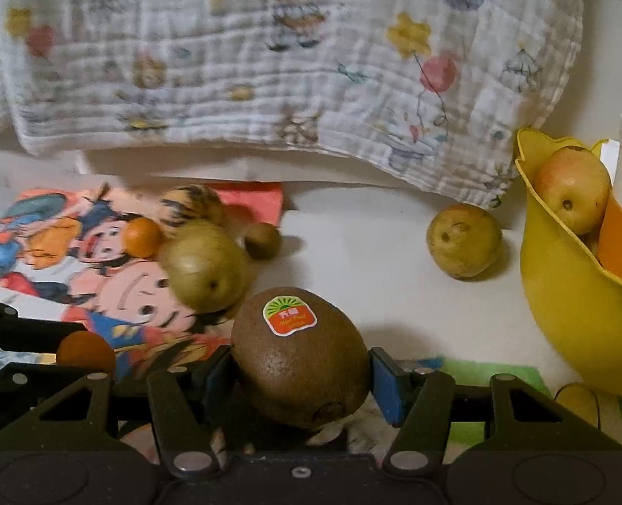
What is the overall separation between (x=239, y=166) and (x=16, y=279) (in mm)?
241

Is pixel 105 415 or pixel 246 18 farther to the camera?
pixel 246 18

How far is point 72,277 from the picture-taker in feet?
0.89

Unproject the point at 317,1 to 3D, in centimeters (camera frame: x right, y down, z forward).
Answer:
(0.5, -16.2, 19.8)

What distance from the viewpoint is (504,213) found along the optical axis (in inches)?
11.14

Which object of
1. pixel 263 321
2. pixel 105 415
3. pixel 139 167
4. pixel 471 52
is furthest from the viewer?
pixel 139 167

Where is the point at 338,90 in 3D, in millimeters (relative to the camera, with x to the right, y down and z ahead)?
(19, -109, 233)

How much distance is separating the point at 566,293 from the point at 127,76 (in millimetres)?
329

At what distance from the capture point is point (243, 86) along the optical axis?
0.24m

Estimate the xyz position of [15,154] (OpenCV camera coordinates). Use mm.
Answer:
(-373, -130, 345)

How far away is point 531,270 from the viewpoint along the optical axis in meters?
0.20

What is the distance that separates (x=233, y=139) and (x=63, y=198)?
25.0 cm

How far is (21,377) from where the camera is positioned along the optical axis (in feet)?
0.35

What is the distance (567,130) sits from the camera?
0.23m

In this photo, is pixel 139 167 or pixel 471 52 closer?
pixel 471 52

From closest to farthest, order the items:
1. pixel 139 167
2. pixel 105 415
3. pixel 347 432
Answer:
1. pixel 105 415
2. pixel 347 432
3. pixel 139 167

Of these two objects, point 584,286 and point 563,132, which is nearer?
point 584,286

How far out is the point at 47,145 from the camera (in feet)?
0.80

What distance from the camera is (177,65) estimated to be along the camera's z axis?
0.778ft

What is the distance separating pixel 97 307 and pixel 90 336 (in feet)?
0.31

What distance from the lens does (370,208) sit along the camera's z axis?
1.020 ft

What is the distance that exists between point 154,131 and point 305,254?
0.16 meters

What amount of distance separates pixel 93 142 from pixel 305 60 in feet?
0.59
